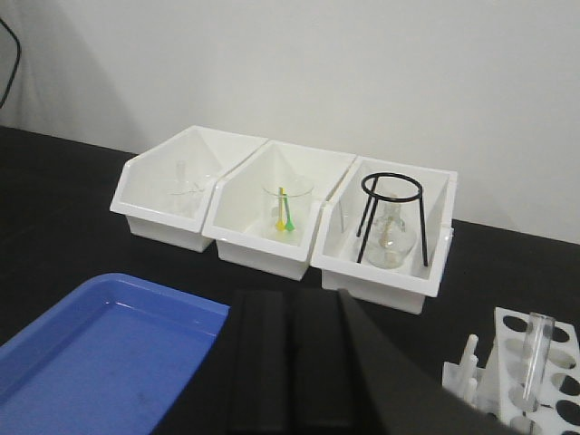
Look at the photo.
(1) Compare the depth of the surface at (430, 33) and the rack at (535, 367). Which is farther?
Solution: The farther one is the surface at (430, 33).
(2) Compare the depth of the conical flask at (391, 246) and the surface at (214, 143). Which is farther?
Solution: The farther one is the surface at (214, 143).
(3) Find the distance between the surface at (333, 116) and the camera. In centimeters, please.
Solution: Depth: 78.0 cm.
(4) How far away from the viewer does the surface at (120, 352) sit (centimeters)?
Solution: The camera is 50.0 cm from the surface at (120, 352).
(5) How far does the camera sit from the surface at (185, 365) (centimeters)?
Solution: About 48.6 cm.
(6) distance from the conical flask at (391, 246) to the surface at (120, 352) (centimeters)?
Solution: Looks like 36.9 cm.
